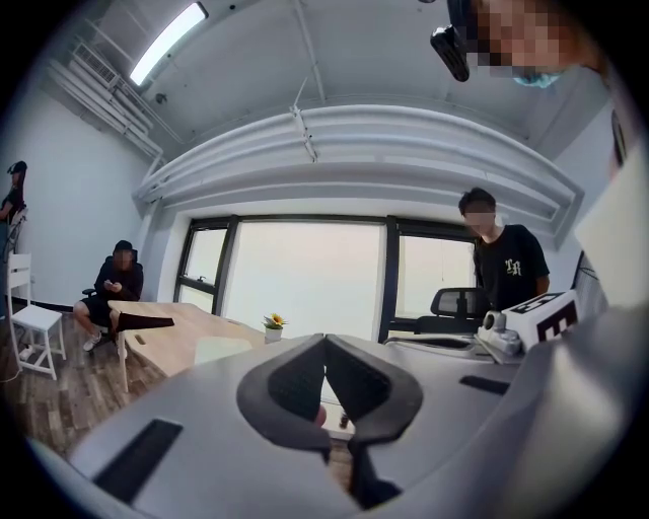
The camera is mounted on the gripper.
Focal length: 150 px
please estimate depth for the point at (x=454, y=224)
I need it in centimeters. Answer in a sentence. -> The distance from the camera to the point at (x=454, y=224) is 115.4 cm.
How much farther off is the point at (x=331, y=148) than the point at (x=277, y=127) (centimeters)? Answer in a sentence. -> Relative to the camera, the point at (x=331, y=148) is deeper than the point at (x=277, y=127) by 14.5 cm.
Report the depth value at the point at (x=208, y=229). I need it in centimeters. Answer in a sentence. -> The distance from the camera to the point at (x=208, y=229) is 179.8 cm.
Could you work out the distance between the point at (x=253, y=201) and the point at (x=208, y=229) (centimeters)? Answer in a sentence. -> The Euclidean distance from the point at (x=253, y=201) to the point at (x=208, y=229) measures 105.5 cm.
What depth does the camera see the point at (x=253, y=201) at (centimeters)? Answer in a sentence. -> Relative to the camera, the point at (x=253, y=201) sits at a depth of 130.3 cm.
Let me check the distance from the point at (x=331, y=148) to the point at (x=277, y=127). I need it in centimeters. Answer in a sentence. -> The actual distance between the point at (x=331, y=148) and the point at (x=277, y=127) is close to 37.2 cm.
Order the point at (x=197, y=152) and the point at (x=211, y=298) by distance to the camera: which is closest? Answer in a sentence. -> Of the point at (x=197, y=152) and the point at (x=211, y=298), the one in front from the camera's view is the point at (x=197, y=152).
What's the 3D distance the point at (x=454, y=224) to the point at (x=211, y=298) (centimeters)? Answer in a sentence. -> Measured in 3D, the distance from the point at (x=454, y=224) to the point at (x=211, y=298) is 272.2 cm.
